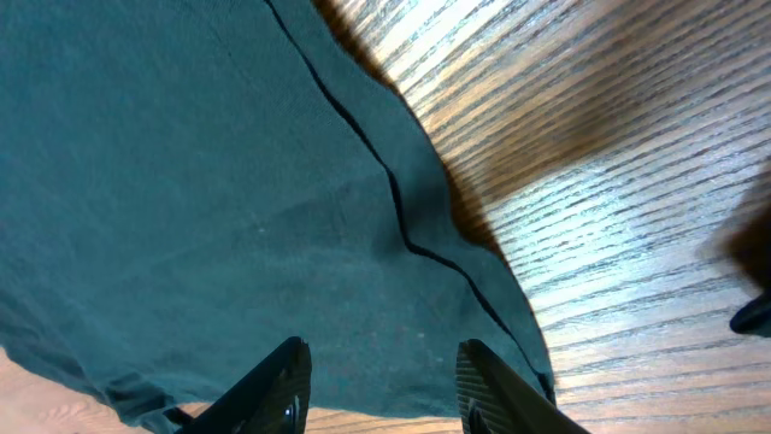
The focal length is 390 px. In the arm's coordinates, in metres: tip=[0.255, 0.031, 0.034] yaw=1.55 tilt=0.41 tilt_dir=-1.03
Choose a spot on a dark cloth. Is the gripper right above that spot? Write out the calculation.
Dark cloth: at (225, 222)
Spot straight below the gripper: (429, 247)
Offset right in the picture: about -0.086 m
Offset up in the picture: about -0.015 m (as if seen from straight overhead; perspective puts the point's pixel above the landing spot)
Picture right, in the arm's axes = (cos(yaw), sin(yaw)) = (cos(1.55), sin(1.55)) = (0.021, 1.000)
Picture up, in the arm's axes = (-sin(yaw), cos(yaw)) = (-1.000, 0.021)
Move = offset right * picture right + offset up * picture up = -0.086 * (0.021, 1.000) + (-0.015) * (-1.000, 0.021) = (0.013, -0.086) m
Target = tip + move = (0.255, 0.031) + (0.013, -0.086) = (0.268, -0.055) m
Length of the move = sqrt(0.013^2 + (-0.086)^2) = 0.087 m
Lined up (within 0.02 m)? 0.087 >= 0.02, so no
